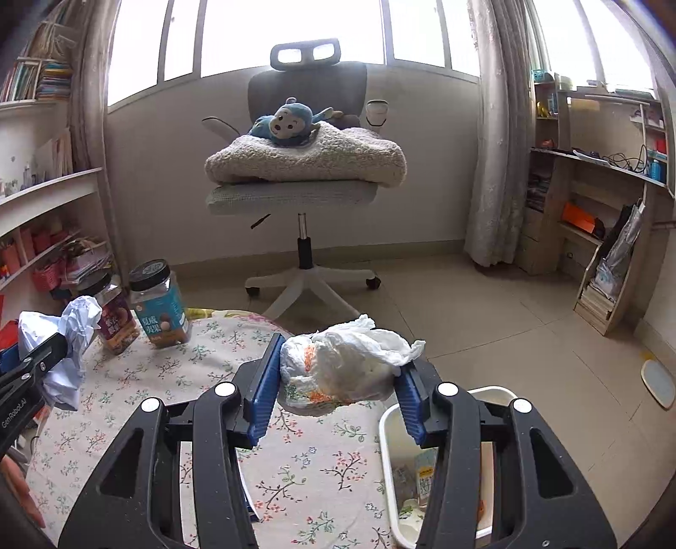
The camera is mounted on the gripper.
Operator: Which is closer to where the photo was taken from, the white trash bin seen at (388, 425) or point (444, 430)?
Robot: point (444, 430)
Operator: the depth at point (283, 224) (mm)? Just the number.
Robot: 1287
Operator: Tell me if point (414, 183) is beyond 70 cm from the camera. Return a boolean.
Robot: True
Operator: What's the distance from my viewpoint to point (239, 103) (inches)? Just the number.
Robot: 38.5
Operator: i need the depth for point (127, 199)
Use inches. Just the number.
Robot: 40.3
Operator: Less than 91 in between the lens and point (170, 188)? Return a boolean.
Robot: True
